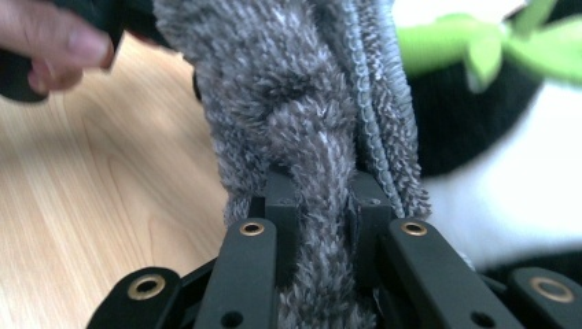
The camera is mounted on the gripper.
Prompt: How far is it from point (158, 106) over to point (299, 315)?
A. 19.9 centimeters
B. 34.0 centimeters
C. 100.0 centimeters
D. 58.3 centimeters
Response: A

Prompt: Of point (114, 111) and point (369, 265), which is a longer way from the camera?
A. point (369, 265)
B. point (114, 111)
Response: B

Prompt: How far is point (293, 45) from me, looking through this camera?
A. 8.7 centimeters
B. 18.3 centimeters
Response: A

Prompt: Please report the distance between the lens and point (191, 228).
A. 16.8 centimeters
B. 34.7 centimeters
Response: A

